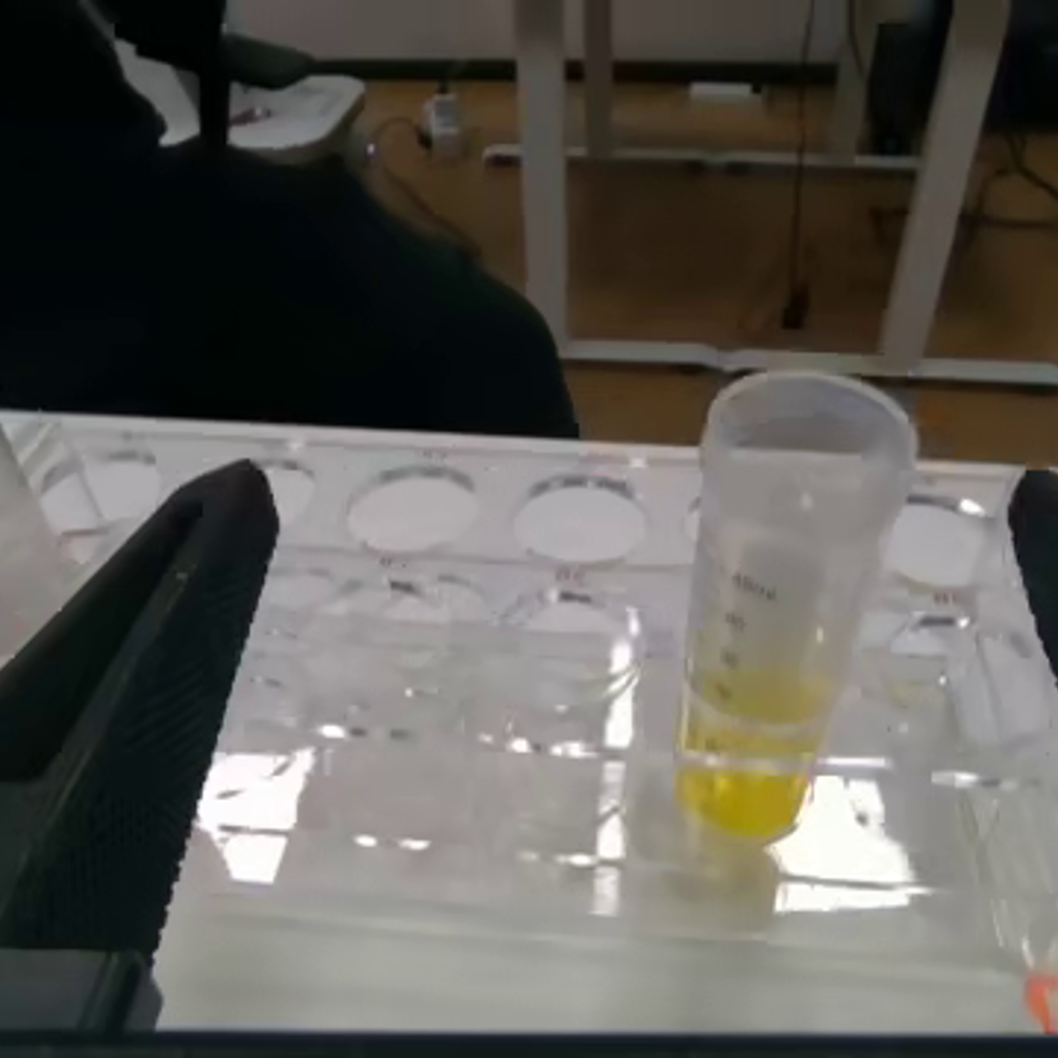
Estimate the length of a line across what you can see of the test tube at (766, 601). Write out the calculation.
Physical size ≈ 2.6 cm
Opposite edges: (694, 583), (859, 624)
Size in pixels = sqrt((859 - 694)^2 + (624 - 583)^2) = 170 px
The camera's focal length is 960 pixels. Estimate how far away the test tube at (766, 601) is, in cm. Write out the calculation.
Distance from the camera = focal length * physical size / size in pixels = 960 * 2.6 / 170 = 14.7 cm
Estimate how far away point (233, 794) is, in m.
0.235
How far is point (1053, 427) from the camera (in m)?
1.539
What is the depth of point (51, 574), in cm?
18.2
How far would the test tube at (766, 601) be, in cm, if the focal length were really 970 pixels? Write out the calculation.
Distance from the camera = focal length * physical size / size in pixels = 970 * 2.6 / 170 = 14.8 cm
